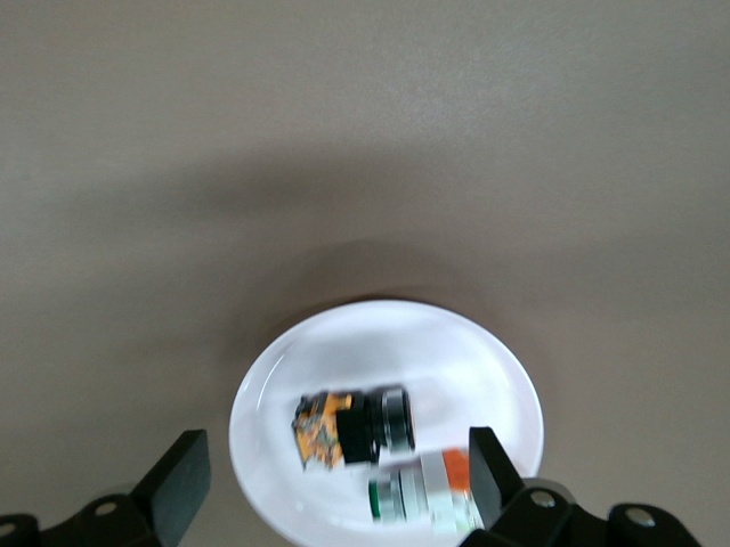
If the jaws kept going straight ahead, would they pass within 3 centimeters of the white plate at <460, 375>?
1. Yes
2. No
2. No
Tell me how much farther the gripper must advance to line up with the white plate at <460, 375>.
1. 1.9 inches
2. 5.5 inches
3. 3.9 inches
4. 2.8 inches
3. 3.9 inches
